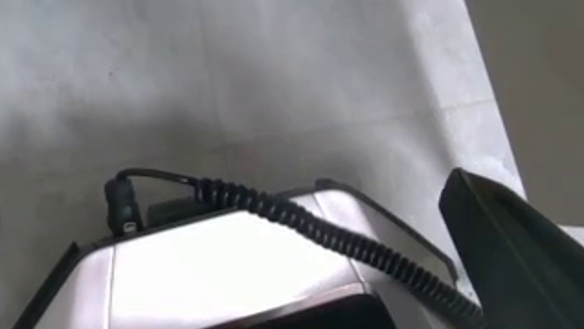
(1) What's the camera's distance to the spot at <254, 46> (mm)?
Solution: Approx. 752 mm.
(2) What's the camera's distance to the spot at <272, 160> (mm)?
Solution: Approx. 756 mm.
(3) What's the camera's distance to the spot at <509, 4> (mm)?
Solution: Approx. 686 mm.
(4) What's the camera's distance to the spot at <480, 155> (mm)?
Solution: Approx. 869 mm.
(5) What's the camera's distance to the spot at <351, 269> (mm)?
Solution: Approx. 525 mm.
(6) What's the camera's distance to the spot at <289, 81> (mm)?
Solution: Approx. 768 mm.
